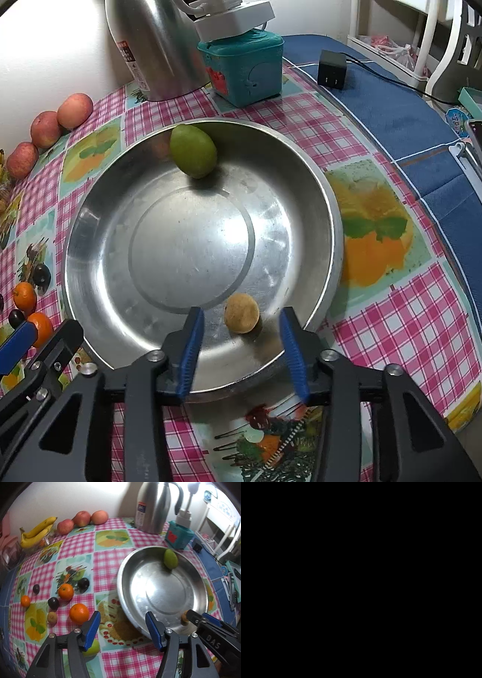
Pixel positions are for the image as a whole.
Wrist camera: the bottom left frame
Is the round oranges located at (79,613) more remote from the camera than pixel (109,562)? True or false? False.
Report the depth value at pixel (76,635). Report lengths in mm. About 65 mm.
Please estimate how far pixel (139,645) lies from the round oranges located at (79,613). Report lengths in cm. About 12.5 cm.
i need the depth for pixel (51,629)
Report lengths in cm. About 14.9 cm.
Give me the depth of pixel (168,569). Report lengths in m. About 0.227 m.
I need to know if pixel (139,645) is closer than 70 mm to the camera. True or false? False.
